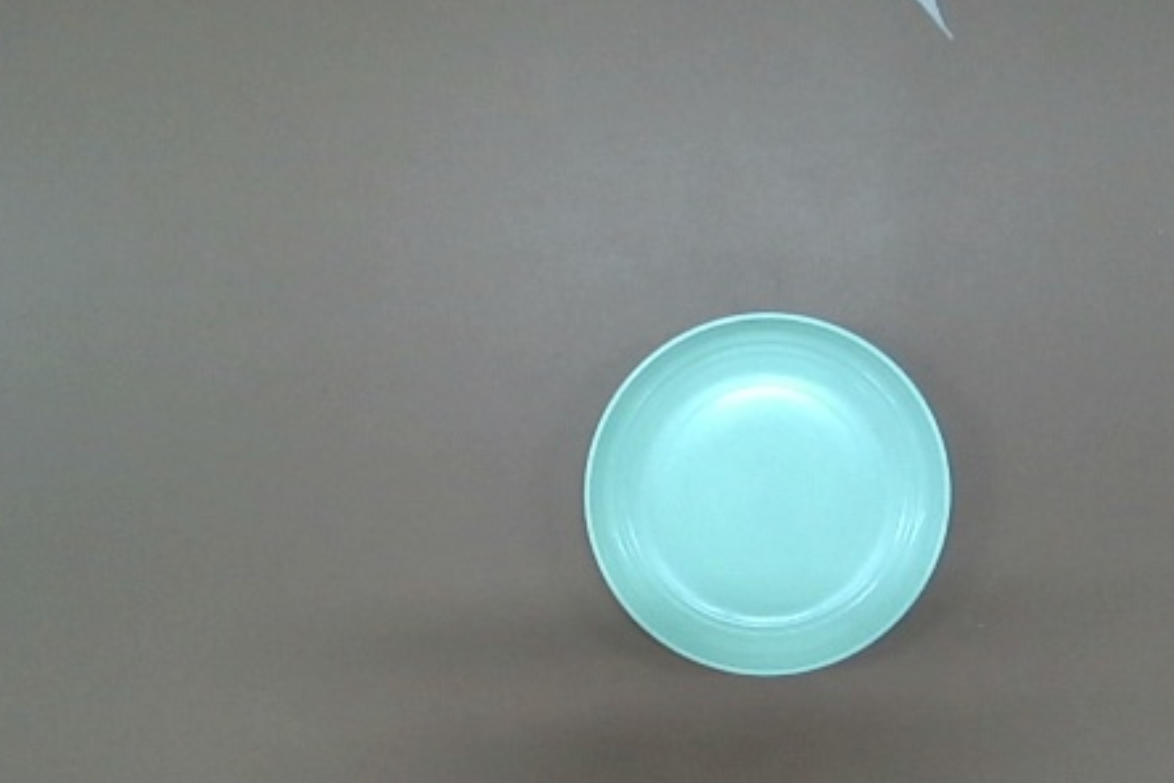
Is the green plate's width bigger than 38 centimeters?
a: No b: Yes
=> a
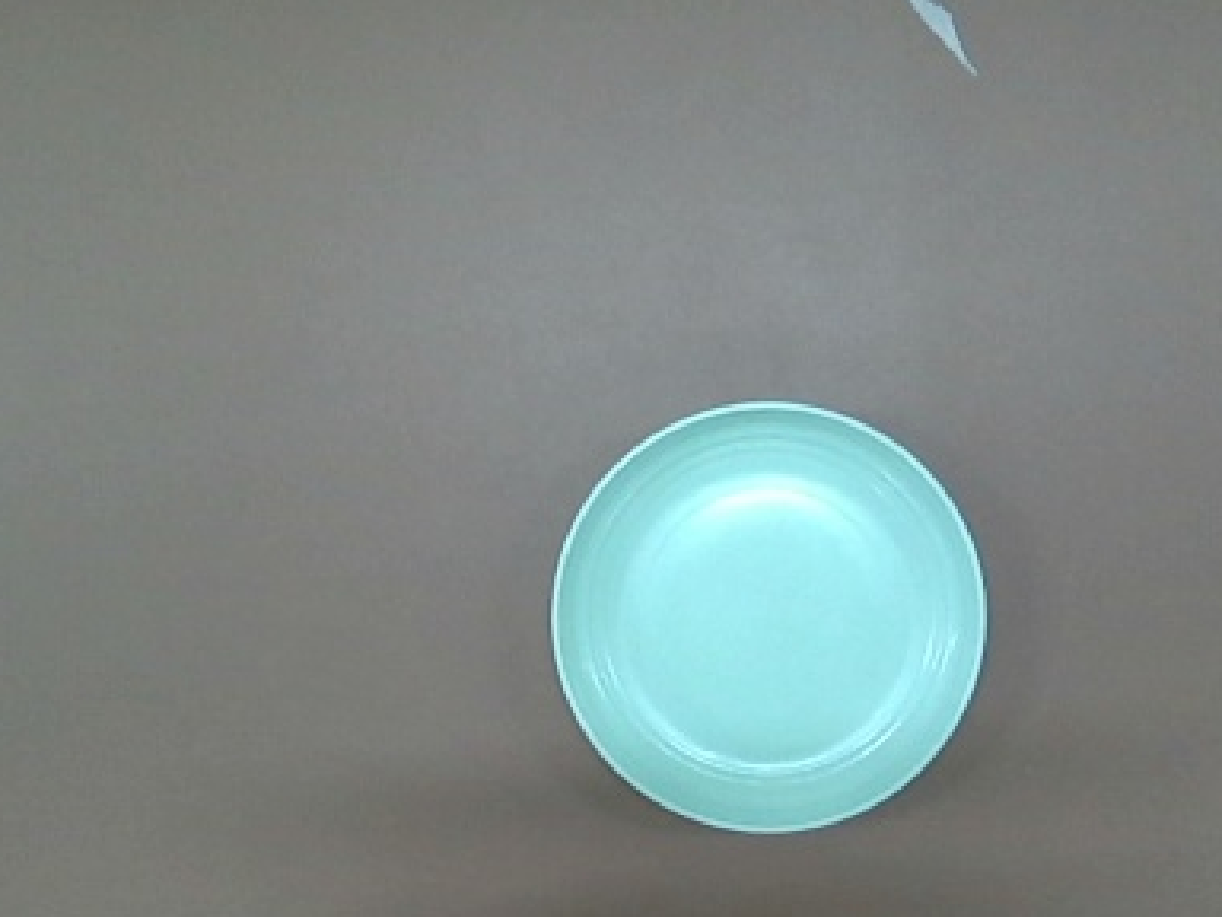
Is the empty green plate's width bigger than 10 centimeters?
a: No b: Yes
=> b
